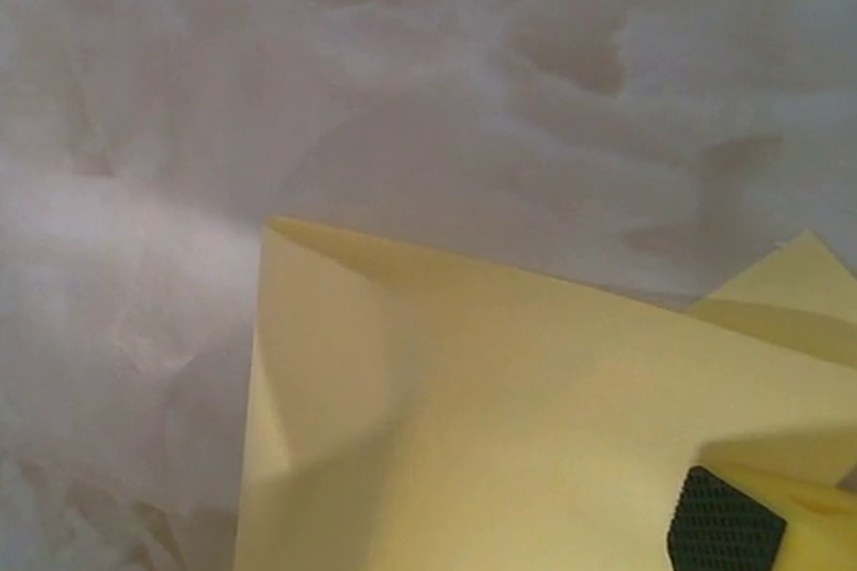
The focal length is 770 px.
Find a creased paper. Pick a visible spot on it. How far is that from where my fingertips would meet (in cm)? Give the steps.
Where the fingertips would meet: at (324, 504), depth: about 9.3 cm
Creased paper: at (513, 423), depth: about 10.4 cm
Forward = object depth - fingertip depth = 10.4 - 9.3 = 1.1 cm
Right of the fingertips: about 2.6 cm
Down from the fingertips: about -0.7 cm
Distance = sqrt(forward^2 + right^2 + down^2) = sqrt(1.1^2 + 2.6^2 + (-0.7)^2) = 2.9 cm
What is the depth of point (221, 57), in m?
0.12
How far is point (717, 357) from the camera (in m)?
0.09
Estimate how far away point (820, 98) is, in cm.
7.8
